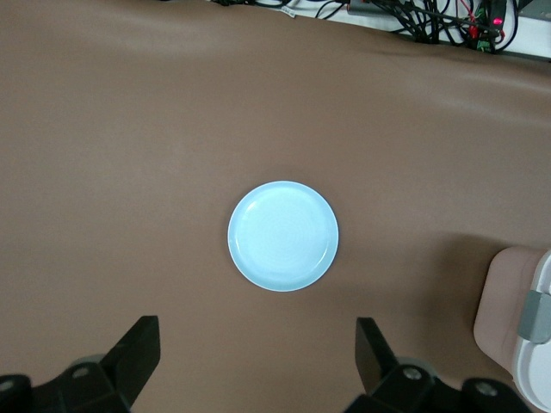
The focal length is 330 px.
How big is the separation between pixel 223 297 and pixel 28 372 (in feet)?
1.161

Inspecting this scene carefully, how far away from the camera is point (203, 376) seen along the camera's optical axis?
574 mm

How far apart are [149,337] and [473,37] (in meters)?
0.706

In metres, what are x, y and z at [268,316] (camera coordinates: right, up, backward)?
(-0.017, -0.184, -0.579)

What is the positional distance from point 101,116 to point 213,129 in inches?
7.65

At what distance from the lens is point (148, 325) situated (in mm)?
139

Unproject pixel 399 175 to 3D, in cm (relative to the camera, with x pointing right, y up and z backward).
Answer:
(21.5, 6.2, -58.8)

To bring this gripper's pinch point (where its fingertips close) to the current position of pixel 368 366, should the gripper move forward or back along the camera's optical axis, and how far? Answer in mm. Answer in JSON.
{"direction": "back", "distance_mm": 36}

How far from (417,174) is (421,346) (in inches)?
12.01

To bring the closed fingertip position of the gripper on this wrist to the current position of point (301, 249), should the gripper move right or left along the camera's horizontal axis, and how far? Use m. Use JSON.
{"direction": "right", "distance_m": 0.051}

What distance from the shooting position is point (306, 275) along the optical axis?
57.1cm

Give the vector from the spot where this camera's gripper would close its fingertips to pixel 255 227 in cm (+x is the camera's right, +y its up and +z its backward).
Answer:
(-2.9, 3.3, -40.8)

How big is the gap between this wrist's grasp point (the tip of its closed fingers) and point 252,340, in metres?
0.446

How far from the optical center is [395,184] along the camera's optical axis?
23.13 inches

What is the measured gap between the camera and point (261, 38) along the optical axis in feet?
1.911

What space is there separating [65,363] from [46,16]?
59.7cm

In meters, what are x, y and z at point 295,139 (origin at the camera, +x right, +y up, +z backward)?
(0.030, 0.123, -0.583)

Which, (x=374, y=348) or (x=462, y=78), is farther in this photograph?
(x=462, y=78)

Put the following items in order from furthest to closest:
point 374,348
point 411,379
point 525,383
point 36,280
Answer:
point 36,280 → point 525,383 → point 374,348 → point 411,379

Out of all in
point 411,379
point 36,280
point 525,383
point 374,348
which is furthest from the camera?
point 36,280

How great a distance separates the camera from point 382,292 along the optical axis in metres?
0.585

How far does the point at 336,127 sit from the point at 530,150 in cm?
35.5

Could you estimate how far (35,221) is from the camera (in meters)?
0.567

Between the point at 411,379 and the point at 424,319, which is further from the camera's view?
the point at 424,319

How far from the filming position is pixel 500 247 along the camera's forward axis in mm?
592

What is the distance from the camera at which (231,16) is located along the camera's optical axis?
22.89 inches
